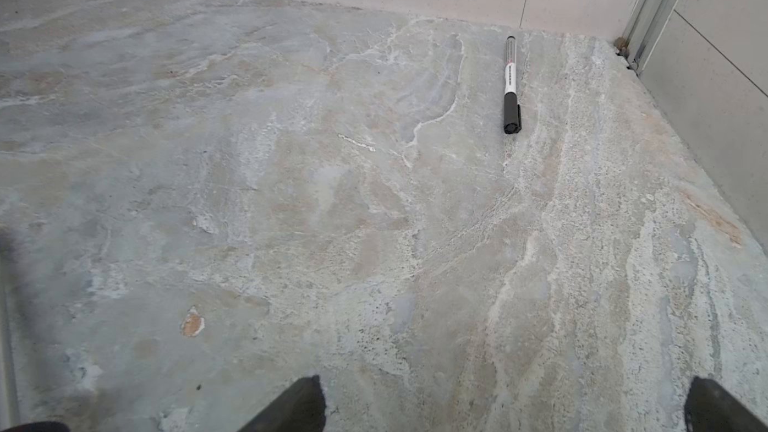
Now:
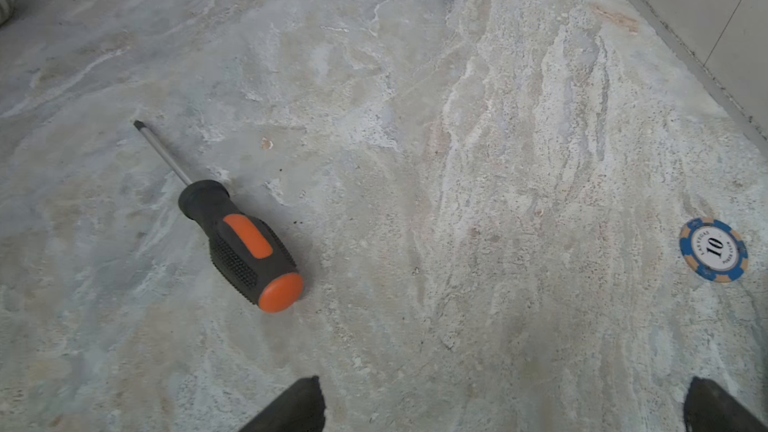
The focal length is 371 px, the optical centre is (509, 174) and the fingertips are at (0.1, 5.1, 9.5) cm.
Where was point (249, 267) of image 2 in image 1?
out of view
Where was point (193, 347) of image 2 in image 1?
out of view
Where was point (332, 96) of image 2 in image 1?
[326, 252]
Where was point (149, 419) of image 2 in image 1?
out of view
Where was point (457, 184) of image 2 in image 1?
out of view
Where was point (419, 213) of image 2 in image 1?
out of view
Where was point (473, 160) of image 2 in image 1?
out of view
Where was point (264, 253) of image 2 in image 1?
out of view
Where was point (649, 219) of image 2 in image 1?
out of view
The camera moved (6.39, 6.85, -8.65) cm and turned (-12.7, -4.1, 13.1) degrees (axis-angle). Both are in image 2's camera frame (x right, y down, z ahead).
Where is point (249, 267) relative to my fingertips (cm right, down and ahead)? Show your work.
Match in image 1: out of view, so can't triangulate
Estimated depth ≈ 18.6 cm
Right of the camera ≈ -13.1 cm
Down from the camera ≈ 4.3 cm
From the fingertips = (right, down, depth) - fingertips = (-13.1, 4.3, 18.6) - (0.1, 5.1, 9.5) = (-13.2, -0.8, 9.1) cm
Would the fingertips close on that exact spot? no
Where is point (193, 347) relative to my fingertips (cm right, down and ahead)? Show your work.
Match in image 1: out of view, so can't triangulate
Estimated depth ≈ 19.1 cm
Right of the camera ≈ -16.3 cm
Down from the camera ≈ 8.3 cm
From the fingertips = (right, down, depth) - fingertips = (-16.3, 8.3, 19.1) - (0.1, 5.1, 9.5) = (-16.4, 3.2, 9.6) cm
Would the fingertips close on that exact spot? no
